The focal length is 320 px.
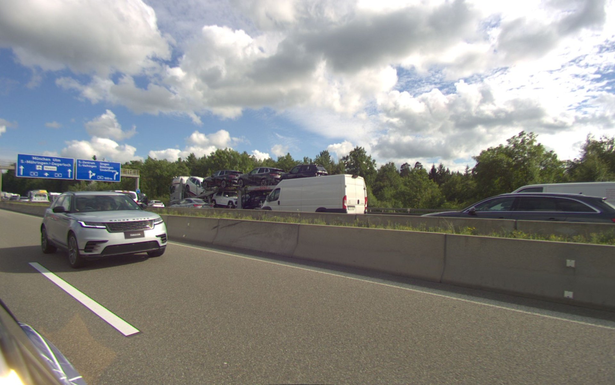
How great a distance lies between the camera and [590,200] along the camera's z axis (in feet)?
21.6

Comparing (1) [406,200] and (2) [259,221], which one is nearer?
(2) [259,221]

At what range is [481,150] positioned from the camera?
32.6m

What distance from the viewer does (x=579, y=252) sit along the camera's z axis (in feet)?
14.4

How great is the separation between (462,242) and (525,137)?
31.8 metres

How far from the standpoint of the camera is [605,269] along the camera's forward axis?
4.19 meters

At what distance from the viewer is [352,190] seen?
49.5 feet

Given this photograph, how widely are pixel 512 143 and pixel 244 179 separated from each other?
26.9m

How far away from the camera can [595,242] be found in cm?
434

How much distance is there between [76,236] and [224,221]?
3.85 metres

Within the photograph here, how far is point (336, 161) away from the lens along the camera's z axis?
4473 cm

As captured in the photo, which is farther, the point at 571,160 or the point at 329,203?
the point at 571,160

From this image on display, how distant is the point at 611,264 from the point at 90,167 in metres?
82.0

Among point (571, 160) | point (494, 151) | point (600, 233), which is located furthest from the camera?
point (494, 151)

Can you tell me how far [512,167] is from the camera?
29.7 metres

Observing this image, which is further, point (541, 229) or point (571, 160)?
point (571, 160)

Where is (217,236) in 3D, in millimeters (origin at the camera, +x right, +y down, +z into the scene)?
(-2663, 1380, 10041)

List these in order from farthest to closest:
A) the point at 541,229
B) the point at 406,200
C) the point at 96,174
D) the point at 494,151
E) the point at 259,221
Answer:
1. the point at 96,174
2. the point at 406,200
3. the point at 494,151
4. the point at 259,221
5. the point at 541,229

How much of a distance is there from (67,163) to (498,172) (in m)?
76.1

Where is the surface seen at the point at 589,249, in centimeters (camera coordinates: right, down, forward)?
(391, 76, 435)

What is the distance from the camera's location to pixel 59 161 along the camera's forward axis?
65012 millimetres

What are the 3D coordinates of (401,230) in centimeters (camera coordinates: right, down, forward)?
(189, 73, 612)

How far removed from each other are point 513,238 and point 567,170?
32421mm
